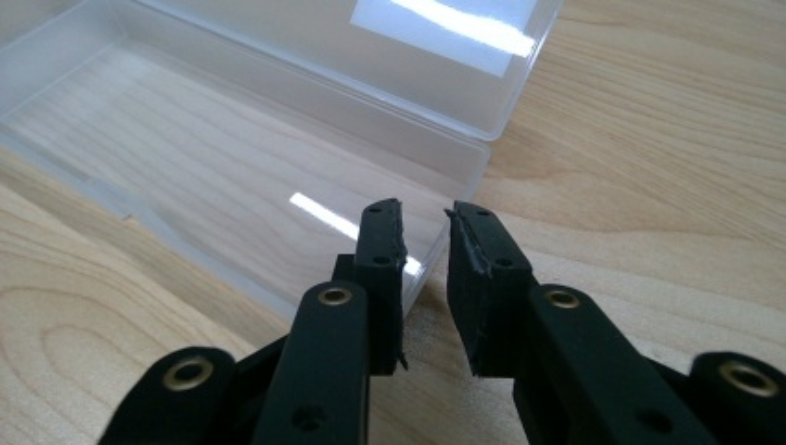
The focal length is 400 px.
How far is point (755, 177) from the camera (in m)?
0.14
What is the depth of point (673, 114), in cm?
15.6
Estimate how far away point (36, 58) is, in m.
0.16
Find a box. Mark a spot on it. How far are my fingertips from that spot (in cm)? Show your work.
Where the fingertips would meet: at (424, 245), depth ≈ 11.2 cm
Box: at (238, 115), depth ≈ 15.3 cm
Forward = object depth - fingertip depth = 15.3 - 11.2 = 4.1 cm
Right of the fingertips ≈ -6.7 cm
Down from the fingertips ≈ -4.7 cm
Distance = √(forward² + right² + down²) = √(4.1² + (-6.7)² + (-4.7)²) = 9.2 cm
